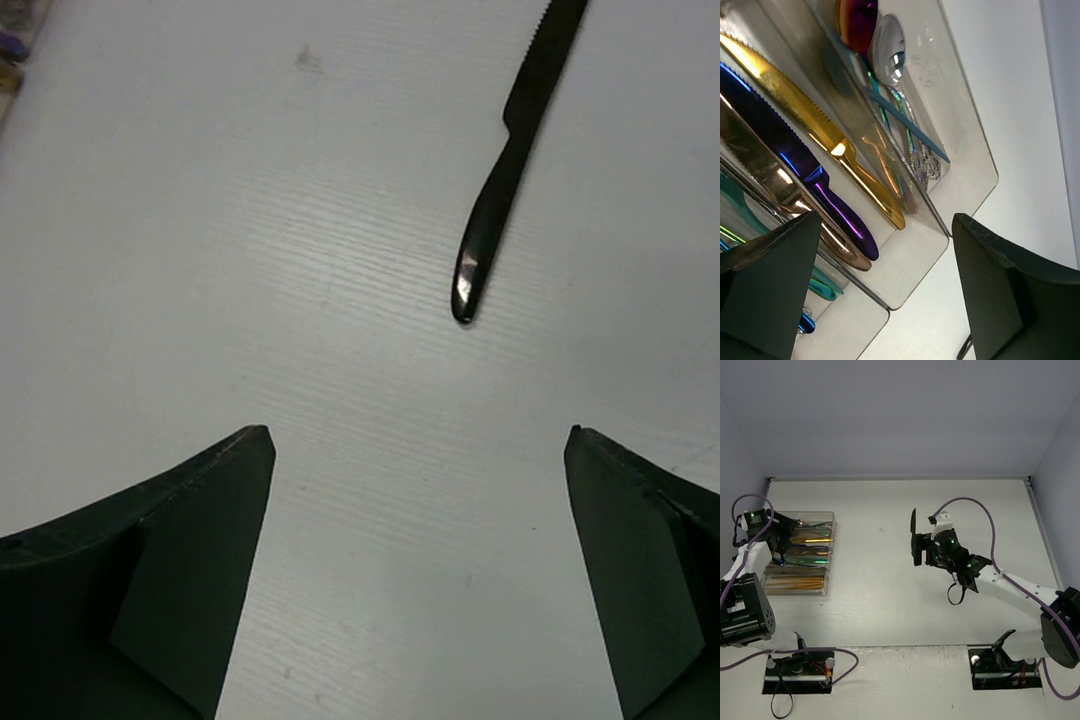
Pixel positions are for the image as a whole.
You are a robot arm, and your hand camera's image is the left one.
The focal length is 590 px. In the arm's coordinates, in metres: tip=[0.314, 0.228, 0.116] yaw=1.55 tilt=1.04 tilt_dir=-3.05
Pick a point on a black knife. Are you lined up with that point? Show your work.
Black knife: at (507, 165)
Spot straight below the gripper: (468, 448)
Gap right in the image ≈ 0.021 m
Gap up in the image ≈ 0.130 m
Image right, in the arm's axes = (cos(yaw), sin(yaw)) = (cos(1.55), sin(1.55)) = (0.021, 1.000)
Image up, in the arm's axes = (-sin(yaw), cos(yaw)) = (-1.000, 0.021)
Move = gap right · image right + gap up · image up = 0.021 · (0.021, 1.000) + 0.130 · (-1.000, 0.021) = (-0.130, 0.024) m
Goal = tip + move = (0.314, 0.228) + (-0.130, 0.024) = (0.184, 0.252) m
Distance to move = √((-0.130)² + 0.024²) = 0.132 m
Lined up (within 0.02 m)? 0.132 ≥ 0.02, so no
